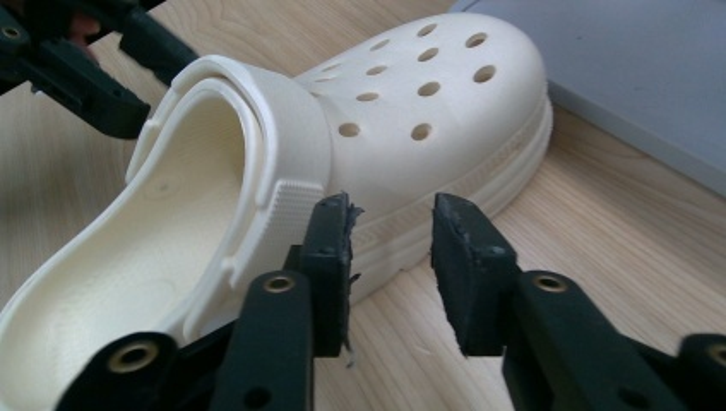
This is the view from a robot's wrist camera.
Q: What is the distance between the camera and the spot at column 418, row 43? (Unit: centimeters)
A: Approx. 16 centimeters
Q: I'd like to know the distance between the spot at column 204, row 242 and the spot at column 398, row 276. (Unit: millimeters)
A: Approx. 88 millimeters
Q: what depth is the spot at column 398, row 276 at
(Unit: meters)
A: Approx. 0.17 meters
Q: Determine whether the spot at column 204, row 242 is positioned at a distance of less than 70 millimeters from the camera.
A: No
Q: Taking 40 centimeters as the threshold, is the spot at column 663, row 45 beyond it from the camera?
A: No
